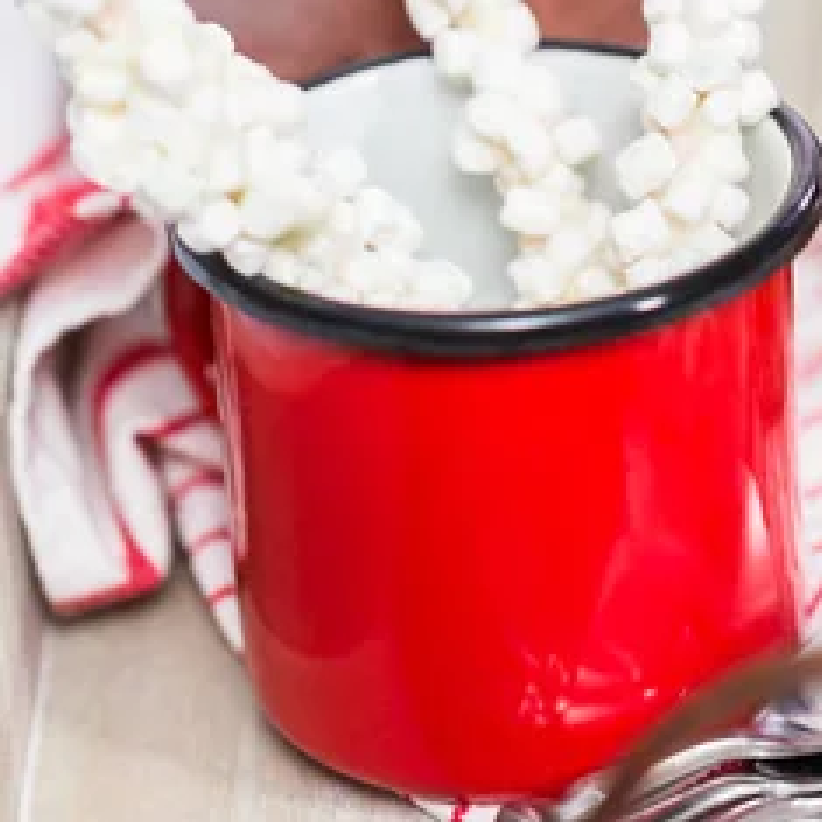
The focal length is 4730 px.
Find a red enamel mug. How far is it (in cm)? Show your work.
Location: (512, 473)
Opposite edges: (393, 788), (631, 61)
Apparent size = √((631 − 393)² + (788 − 61)²) = 765 px
True size ≈ 10.5 cm
Depth = focal length × true size / apparent size = 4730 × 10.5 / 765 = 64.9 cm
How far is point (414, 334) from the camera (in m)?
0.625
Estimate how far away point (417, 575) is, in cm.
64.3
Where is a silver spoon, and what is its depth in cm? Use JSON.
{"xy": [753, 746], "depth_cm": 65.2}
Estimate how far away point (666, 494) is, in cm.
64.4
